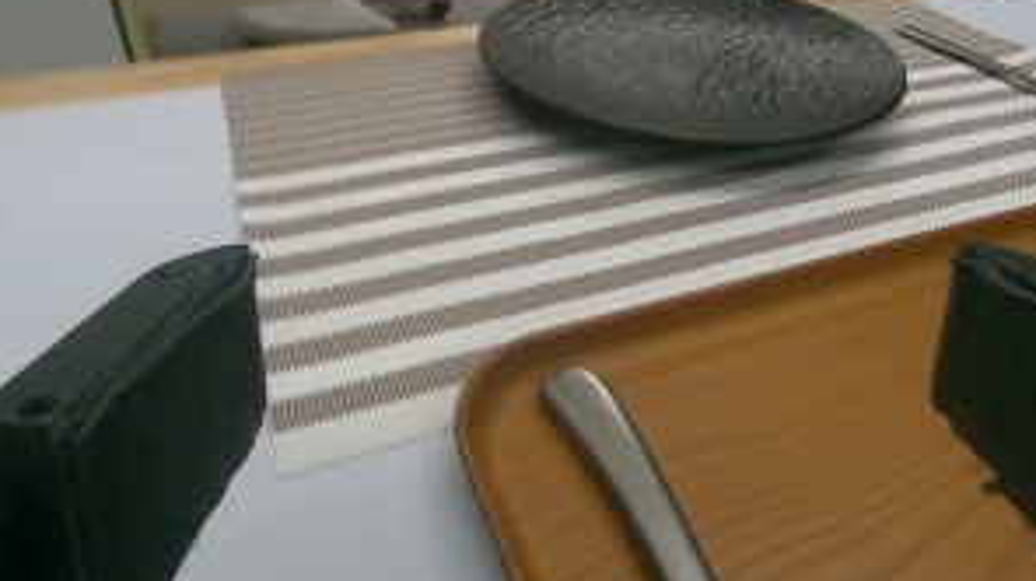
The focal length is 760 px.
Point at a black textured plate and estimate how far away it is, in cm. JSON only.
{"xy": [687, 61], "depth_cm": 39.7}
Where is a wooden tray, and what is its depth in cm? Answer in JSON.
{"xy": [768, 372], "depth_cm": 22.0}
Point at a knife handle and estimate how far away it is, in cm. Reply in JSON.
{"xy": [582, 407], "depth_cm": 20.0}
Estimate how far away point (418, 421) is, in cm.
20.5
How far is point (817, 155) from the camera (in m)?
0.333
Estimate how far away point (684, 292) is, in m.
0.253
